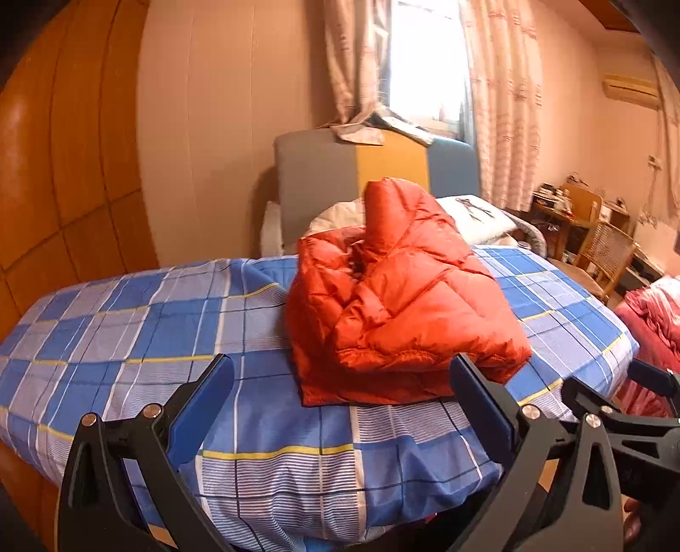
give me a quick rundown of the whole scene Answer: A red-orange puffer jacket sits bunched up on a bed with a blue plaid sheet, with dark gripper jaws at the bottom of the frame. Behind it are a grey, yellow and blue headboard and a curtained window. On the right there's a wicker-style chair, a cluttered desk and a wall-mounted air conditioner.
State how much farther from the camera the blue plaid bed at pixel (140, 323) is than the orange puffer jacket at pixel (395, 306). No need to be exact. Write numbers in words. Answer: Eleven centimetres.
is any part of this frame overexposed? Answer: Yes, the window is blown out to white.
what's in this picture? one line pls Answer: A wide-angle view of a bedroom with a puffy garment folded on a bed and gripper fingers in the foreground.
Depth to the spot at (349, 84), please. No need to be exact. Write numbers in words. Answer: One hundred eight centimetres.
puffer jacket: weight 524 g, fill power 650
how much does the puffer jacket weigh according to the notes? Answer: 524 g
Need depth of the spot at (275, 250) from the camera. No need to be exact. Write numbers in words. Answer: Eighty-two centimetres.
